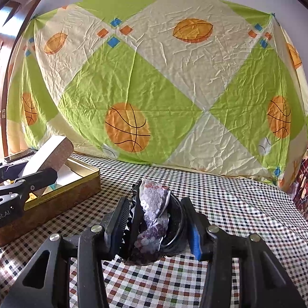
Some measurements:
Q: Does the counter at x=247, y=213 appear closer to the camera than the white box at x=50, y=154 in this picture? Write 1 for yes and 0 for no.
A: 0
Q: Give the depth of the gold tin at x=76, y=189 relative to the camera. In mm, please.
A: 248 mm or so.
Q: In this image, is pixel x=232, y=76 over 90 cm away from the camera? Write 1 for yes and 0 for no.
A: 0
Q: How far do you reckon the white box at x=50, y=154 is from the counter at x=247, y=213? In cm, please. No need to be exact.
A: My estimate is 39 cm.
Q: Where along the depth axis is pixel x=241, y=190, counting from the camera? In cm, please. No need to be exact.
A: About 37 cm from the camera.
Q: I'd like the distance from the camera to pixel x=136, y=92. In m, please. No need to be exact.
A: 0.42 m from the camera.
